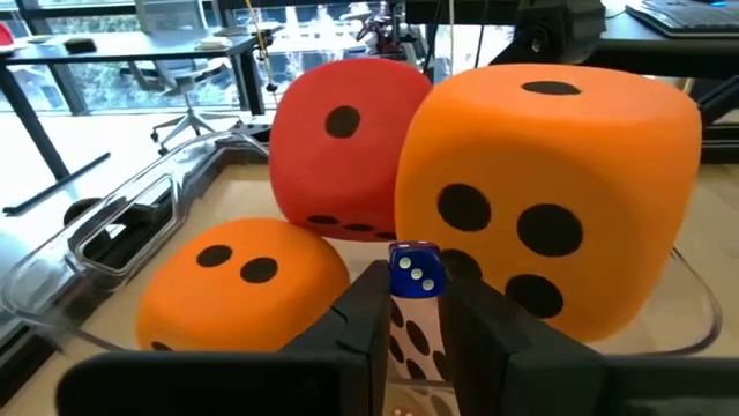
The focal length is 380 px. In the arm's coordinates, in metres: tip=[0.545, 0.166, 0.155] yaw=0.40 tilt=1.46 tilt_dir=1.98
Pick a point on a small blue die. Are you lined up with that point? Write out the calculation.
Small blue die: pixel (415, 272)
Where the gripper would land if it went straight down: (407, 277)
Offset right in the image ~ 0.001 m
Offset up in the image ~ -0.005 m
Image right, in the arm's axes = (cos(yaw), sin(yaw)) = (cos(0.40), sin(0.40)) = (0.921, 0.389)
Image up, in the arm's axes = (-sin(yaw), cos(yaw)) = (-0.389, 0.921)
Move = offset right * image right + offset up * image up = 0.001 * (0.921, 0.389) + (-0.005) * (-0.389, 0.921) = (0.003, -0.004) m
Goal = tip + move = (0.545, 0.166) + (0.003, -0.004) = (0.548, 0.162) m
Distance to move = sqrt(0.003**2 + (-0.004)**2) = 0.005 m
Lined up (within 0.02 m)? 0.005 < 0.02, so yes
